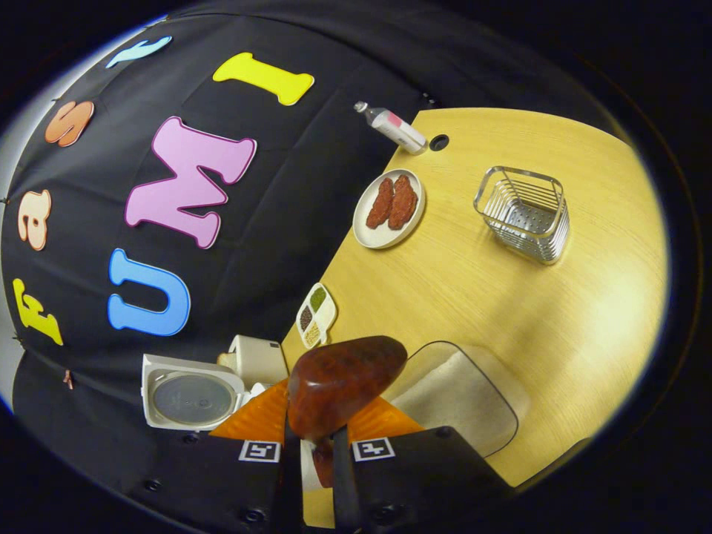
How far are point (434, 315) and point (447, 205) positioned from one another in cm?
23.0

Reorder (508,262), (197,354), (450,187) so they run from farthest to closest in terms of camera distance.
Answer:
1. (197,354)
2. (450,187)
3. (508,262)

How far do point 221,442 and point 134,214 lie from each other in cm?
70.3

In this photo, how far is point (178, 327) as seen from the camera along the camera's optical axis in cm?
58.4

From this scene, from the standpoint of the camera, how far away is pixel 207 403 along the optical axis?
0.36m

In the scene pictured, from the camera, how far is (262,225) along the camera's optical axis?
2.058ft

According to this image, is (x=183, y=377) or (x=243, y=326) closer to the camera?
(x=183, y=377)

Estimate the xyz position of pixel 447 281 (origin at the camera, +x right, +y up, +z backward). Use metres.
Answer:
(0.154, -0.026, -0.376)

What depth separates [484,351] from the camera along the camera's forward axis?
0.27m

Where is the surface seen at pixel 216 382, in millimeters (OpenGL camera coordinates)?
(-270, -267, -362)

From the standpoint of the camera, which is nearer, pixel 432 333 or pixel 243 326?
pixel 432 333

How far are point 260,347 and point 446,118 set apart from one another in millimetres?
907

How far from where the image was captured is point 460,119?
42.0 cm

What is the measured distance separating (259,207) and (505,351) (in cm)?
66.7

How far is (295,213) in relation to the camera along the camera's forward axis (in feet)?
2.16

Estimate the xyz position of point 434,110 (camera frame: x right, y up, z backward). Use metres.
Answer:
(0.247, 0.486, -0.498)

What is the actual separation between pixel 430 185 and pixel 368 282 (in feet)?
0.92

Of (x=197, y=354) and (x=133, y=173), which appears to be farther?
(x=197, y=354)

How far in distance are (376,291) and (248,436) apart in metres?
0.45

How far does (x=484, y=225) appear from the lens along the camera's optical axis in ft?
1.14

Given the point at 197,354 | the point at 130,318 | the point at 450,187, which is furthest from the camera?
the point at 197,354

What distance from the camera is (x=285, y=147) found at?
1.874ft

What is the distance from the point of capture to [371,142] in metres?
0.68
